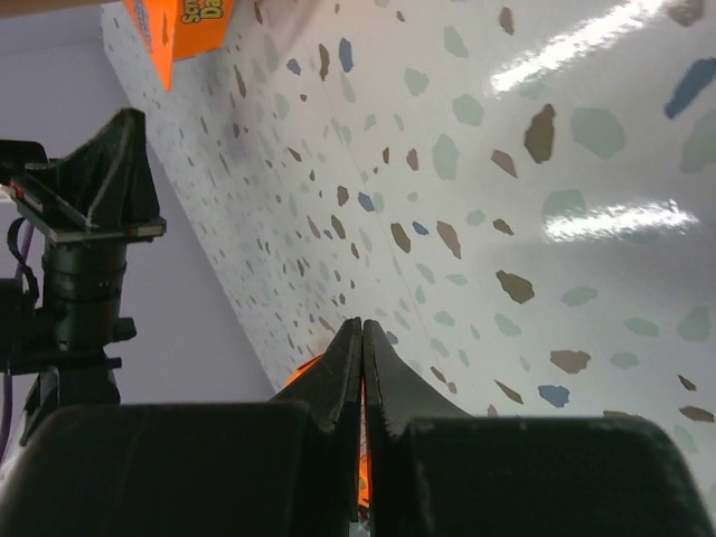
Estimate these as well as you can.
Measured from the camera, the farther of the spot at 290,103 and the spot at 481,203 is the spot at 290,103.
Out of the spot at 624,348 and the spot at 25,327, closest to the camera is the spot at 624,348.
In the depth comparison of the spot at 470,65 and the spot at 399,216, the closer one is the spot at 470,65.
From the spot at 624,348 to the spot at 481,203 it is eight centimetres.
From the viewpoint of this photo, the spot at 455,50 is sixteen centimetres away.
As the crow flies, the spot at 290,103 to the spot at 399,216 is eleven centimetres.
